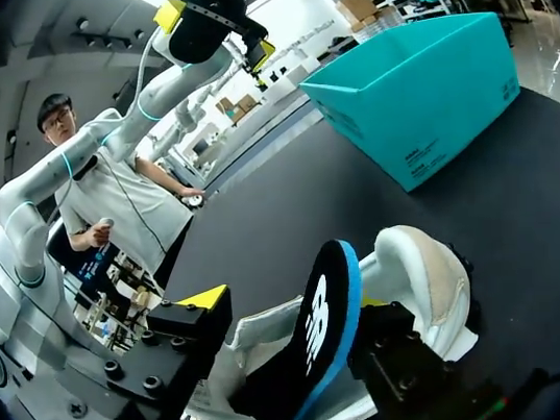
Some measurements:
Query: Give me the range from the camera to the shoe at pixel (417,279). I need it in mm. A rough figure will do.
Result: 79
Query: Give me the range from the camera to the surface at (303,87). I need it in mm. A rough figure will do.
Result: 437
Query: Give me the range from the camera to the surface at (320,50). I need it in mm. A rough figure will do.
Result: 3341
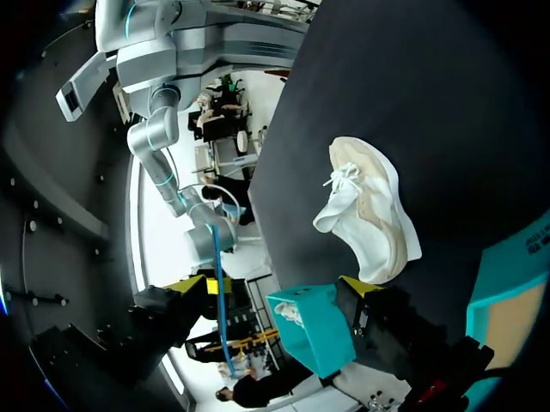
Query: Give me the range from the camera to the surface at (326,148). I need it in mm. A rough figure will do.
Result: 432
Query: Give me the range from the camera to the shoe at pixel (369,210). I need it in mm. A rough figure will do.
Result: 238
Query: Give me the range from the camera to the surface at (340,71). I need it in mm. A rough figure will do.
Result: 305
